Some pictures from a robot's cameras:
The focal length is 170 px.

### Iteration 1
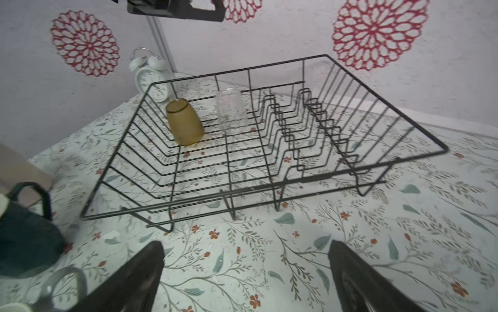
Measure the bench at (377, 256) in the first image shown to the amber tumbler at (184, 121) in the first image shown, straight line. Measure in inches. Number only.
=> 15.7

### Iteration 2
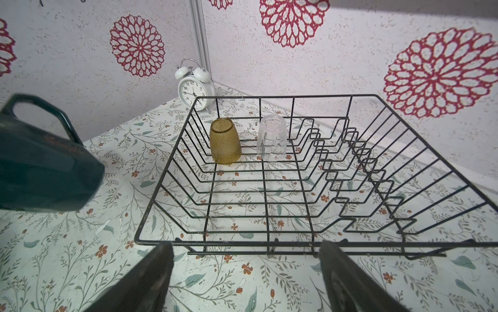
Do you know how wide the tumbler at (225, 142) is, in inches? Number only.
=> 2.6
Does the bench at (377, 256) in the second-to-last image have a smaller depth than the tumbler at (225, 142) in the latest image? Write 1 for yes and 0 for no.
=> 1
